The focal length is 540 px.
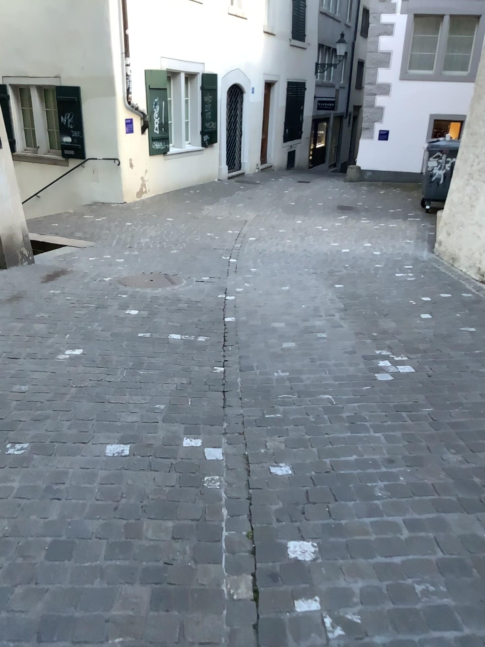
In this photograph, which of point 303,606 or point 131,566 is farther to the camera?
point 131,566

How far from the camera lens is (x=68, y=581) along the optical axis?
5.47ft

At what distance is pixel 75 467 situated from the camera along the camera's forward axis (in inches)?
89.6

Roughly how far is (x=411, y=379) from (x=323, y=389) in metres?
0.57

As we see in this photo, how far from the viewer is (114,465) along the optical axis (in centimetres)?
231

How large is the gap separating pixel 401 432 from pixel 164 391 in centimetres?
132

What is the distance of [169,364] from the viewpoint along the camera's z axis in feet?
11.5

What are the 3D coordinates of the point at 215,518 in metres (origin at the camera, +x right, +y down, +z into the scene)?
(-0.10, 0.76, 2.02)

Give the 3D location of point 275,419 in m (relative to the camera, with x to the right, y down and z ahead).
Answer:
(0.18, 0.54, 2.81)

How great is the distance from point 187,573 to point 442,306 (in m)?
3.81

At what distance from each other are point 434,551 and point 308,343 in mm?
2204

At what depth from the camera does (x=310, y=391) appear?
124 inches

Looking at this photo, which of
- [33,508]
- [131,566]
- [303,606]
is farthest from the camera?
[33,508]

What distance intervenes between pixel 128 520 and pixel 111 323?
2.48 metres

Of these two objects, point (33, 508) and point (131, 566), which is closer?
point (131, 566)

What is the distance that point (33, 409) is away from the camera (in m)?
2.77

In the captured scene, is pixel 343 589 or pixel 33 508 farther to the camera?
pixel 33 508

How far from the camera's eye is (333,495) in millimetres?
2156

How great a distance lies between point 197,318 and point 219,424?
6.19ft

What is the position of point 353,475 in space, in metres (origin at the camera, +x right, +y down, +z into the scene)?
(0.48, 0.68, 2.29)

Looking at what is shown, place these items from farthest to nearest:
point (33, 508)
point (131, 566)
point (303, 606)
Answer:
point (33, 508) → point (131, 566) → point (303, 606)

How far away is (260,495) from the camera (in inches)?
85.0

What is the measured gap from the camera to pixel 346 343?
3943 mm
